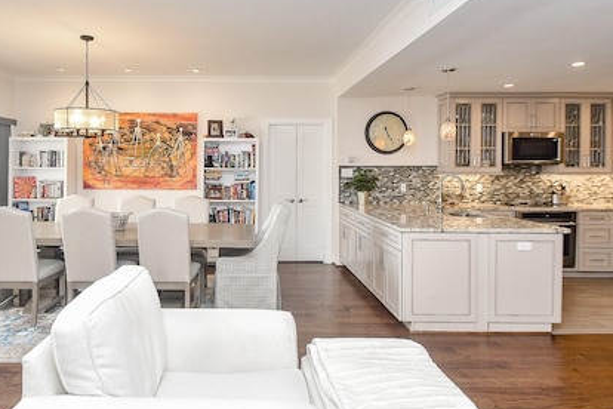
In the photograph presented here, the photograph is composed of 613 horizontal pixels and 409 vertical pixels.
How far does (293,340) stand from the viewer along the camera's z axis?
88.3 inches

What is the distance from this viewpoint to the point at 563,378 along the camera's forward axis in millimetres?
3250

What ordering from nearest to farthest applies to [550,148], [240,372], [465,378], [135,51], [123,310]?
[123,310] < [240,372] < [465,378] < [135,51] < [550,148]

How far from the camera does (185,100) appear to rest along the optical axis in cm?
620

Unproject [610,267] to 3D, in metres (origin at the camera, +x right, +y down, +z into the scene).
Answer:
(3.63, 0.73, 6.08)

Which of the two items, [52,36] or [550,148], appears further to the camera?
[550,148]

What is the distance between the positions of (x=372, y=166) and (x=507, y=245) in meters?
2.67

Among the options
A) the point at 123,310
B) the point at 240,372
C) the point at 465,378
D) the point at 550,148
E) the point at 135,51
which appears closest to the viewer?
the point at 123,310

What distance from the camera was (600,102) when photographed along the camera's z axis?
6189mm

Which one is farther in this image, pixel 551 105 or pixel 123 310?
pixel 551 105

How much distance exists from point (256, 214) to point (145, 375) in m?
4.47

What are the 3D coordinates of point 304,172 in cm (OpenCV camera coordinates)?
(-5, -45, 653)

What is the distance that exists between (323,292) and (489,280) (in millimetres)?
1723

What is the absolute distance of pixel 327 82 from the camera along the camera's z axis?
251 inches

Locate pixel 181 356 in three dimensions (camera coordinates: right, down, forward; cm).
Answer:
(-56, 67, 214)

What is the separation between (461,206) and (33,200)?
18.2ft

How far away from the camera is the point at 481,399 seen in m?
2.92

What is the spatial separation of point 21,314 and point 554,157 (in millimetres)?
6129

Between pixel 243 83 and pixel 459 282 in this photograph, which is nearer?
pixel 459 282

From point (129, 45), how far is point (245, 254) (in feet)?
7.61

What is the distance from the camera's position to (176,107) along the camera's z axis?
6184 mm

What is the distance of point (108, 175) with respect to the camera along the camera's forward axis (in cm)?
614

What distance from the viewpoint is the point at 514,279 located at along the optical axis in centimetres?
405
